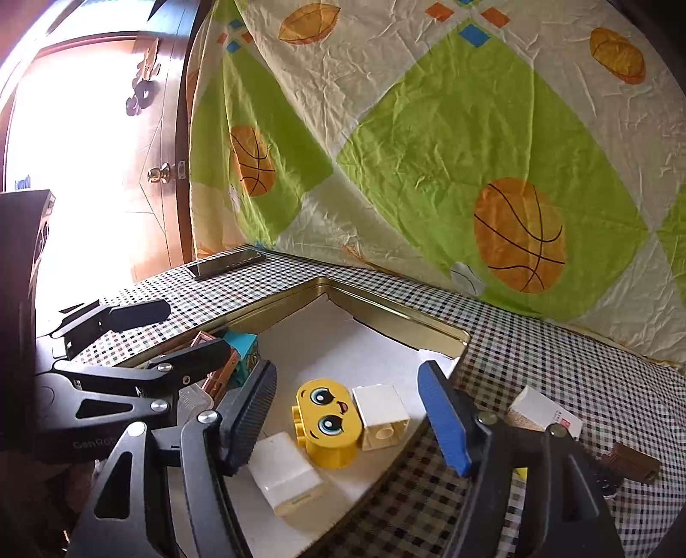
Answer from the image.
The yellow face brick seen at [325, 422] and the gold tin tray seen at [386, 307] are 6.5 inches apart.
The depth of the white charger seen at [284, 474] is 4.9 inches.
In this image, the depth of the gold tin tray seen at [386, 307] is roughly 11.5 inches.
The depth gap between the spot at [407, 484] and the farther spot at [410, 378] is 3.7 inches.
The white brick seen at [381, 414] sits 6.3 inches from the camera.
Of the yellow face brick seen at [325, 422] and the spot at [268, 301], the one sitting further away is the spot at [268, 301].
The spot at [260, 200] sits 19.3 inches from the camera.
